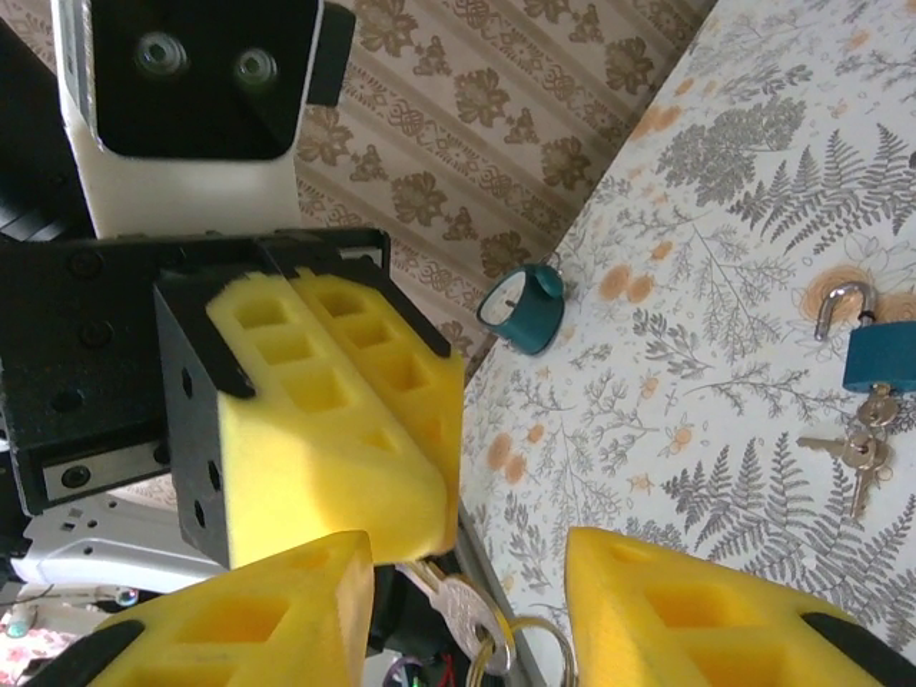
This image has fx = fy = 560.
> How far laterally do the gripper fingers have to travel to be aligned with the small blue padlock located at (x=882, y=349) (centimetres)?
21.9cm right to line up with the small blue padlock located at (x=882, y=349).
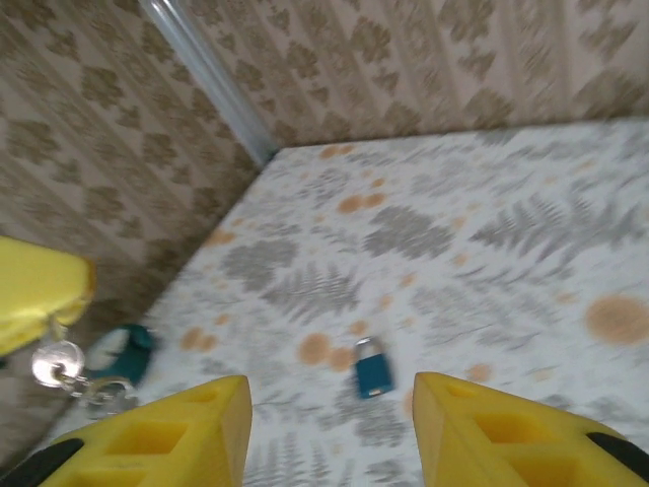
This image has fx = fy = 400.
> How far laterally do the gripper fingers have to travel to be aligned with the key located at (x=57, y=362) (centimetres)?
11.0cm left to line up with the key located at (x=57, y=362).
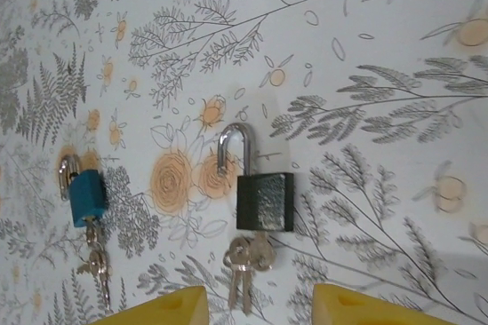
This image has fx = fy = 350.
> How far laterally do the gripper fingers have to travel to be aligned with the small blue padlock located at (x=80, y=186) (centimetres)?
13.6cm left to line up with the small blue padlock located at (x=80, y=186).
